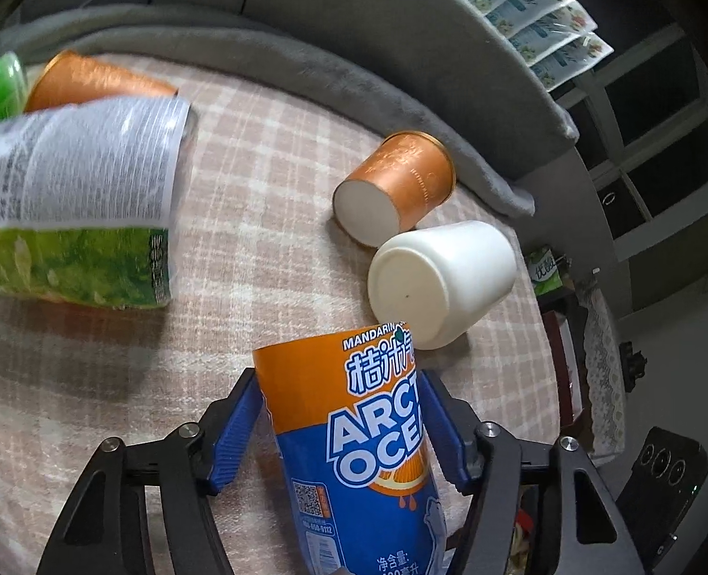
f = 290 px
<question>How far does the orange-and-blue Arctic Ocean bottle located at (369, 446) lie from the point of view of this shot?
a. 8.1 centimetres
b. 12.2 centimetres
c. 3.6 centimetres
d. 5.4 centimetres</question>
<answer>a</answer>
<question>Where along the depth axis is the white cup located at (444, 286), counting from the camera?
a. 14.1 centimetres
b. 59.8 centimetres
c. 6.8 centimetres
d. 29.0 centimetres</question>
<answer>a</answer>
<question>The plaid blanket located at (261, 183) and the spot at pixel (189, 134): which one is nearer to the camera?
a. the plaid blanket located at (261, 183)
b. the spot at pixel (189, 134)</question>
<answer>b</answer>
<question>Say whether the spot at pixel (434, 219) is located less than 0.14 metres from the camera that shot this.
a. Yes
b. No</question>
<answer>b</answer>
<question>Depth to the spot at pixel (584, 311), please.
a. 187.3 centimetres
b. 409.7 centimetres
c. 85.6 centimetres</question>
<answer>c</answer>
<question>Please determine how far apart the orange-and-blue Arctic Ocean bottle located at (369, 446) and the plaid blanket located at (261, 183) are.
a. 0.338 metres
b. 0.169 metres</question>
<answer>b</answer>
